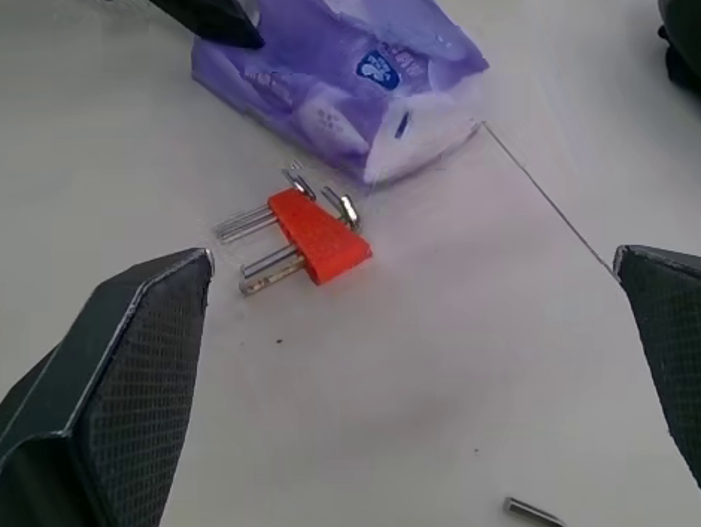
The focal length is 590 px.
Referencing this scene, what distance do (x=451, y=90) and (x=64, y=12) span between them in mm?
212

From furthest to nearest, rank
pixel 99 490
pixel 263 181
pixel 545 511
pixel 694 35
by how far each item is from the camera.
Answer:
pixel 694 35 > pixel 263 181 > pixel 545 511 > pixel 99 490

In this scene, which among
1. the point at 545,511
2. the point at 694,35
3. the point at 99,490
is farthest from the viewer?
the point at 694,35

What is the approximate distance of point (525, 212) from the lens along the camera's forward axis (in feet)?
1.024

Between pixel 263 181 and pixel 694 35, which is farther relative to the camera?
pixel 694 35

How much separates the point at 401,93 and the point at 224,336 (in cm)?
13.2

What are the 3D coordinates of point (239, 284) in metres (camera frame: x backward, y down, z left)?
(-0.238, 0.008, 0.045)

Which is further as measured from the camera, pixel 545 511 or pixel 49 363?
pixel 545 511

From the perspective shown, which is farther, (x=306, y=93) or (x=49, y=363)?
(x=306, y=93)

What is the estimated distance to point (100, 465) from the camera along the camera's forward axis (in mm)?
62

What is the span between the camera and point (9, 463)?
0.055m

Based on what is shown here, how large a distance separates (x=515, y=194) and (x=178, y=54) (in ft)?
0.652

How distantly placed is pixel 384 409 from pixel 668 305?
14.5 cm

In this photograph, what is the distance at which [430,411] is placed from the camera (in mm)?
226

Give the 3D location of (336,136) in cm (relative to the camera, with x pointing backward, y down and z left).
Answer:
(-26.6, -5.8, 0.6)

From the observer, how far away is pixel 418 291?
0.857 feet

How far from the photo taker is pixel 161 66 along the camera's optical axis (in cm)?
30.5

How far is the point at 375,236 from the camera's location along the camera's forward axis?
0.274 meters

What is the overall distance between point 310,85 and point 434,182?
8.4 cm

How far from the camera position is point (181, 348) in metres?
0.087

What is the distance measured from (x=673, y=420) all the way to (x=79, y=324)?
0.277 ft

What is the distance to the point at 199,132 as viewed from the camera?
0.284 metres

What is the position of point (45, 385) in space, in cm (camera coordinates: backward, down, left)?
(-6.3, 1.3, 3.3)
